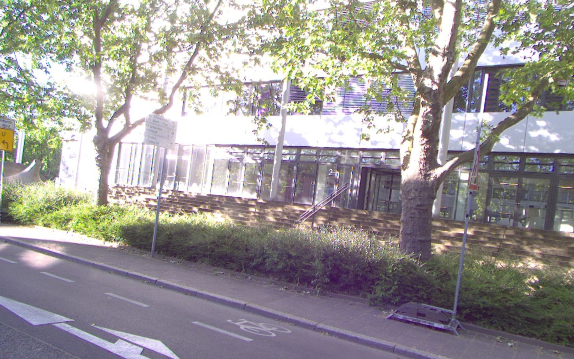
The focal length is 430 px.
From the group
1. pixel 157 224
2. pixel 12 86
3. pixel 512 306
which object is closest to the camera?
pixel 512 306

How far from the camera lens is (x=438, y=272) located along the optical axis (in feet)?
27.0

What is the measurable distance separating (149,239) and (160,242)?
18.1 inches

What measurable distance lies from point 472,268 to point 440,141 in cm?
253

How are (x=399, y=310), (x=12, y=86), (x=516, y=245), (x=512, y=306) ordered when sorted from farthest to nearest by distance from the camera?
(x=12, y=86)
(x=516, y=245)
(x=399, y=310)
(x=512, y=306)

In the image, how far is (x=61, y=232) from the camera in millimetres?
13646

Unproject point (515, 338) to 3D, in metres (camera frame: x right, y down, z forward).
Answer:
(3.71, 2.48, 6.88)

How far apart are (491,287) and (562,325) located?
1.19 metres

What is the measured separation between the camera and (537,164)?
68.0 feet

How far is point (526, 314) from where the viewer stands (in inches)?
277

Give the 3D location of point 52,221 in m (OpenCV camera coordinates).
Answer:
(-7.56, 1.32, 13.86)

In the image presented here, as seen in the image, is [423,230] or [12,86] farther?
[12,86]

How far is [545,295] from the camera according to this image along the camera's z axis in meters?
7.82

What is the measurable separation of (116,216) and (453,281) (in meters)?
9.77

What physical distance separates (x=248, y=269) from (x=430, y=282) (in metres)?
4.11

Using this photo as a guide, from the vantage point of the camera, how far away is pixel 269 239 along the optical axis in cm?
929

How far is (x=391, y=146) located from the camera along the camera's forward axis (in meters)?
21.8

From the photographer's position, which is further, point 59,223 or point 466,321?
point 59,223

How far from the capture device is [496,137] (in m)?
9.04

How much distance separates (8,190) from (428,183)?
1496cm

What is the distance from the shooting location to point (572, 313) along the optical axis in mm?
6882

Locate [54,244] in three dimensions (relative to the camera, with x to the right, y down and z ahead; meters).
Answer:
(-6.27, 1.68, 11.51)

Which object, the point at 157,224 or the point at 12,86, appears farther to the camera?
the point at 12,86
